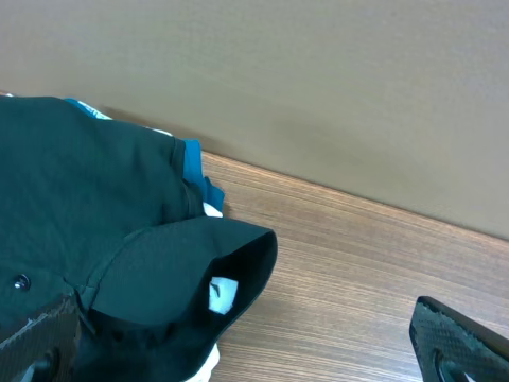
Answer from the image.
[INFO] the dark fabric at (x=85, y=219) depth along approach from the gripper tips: 126 mm
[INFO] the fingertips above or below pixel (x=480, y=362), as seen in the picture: above
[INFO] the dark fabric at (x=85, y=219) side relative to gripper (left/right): left
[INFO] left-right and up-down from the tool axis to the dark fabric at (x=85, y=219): 108 mm left; 45 mm down
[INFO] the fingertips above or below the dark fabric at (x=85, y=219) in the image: below
